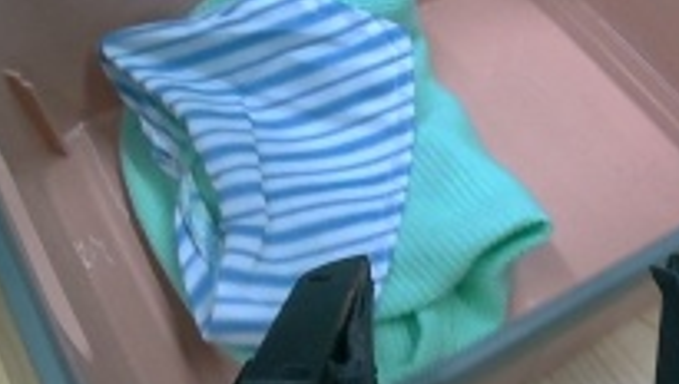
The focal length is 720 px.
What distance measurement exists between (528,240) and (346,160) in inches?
2.79

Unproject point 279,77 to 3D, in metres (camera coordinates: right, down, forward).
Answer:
(-0.020, -0.040, 0.267)

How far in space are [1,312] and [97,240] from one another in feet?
0.124

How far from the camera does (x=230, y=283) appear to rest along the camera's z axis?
21.8 cm

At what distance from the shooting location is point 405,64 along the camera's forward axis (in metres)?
0.262

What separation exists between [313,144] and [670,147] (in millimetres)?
151

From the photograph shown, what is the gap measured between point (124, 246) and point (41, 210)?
29 millimetres

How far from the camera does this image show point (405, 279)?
0.231 meters

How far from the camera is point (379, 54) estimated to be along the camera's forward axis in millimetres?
261

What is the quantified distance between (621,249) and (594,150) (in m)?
0.048

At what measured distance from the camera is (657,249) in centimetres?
16.3

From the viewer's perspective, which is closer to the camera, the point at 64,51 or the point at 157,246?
the point at 157,246

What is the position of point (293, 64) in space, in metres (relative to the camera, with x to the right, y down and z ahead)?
(-0.015, -0.044, 0.265)

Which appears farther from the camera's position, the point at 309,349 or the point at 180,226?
the point at 180,226

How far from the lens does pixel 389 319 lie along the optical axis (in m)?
0.231

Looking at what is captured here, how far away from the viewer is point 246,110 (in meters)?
0.268

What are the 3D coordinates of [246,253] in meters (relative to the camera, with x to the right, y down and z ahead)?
(-0.027, 0.019, 0.223)

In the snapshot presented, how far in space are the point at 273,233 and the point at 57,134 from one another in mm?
100

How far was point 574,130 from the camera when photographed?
11.66 inches

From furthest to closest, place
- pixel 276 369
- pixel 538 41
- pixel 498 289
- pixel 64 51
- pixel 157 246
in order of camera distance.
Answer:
pixel 538 41 → pixel 64 51 → pixel 157 246 → pixel 498 289 → pixel 276 369

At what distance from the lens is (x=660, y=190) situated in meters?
0.277

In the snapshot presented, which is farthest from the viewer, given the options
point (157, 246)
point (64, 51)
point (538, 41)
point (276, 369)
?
point (538, 41)

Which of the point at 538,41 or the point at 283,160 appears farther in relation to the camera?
the point at 538,41
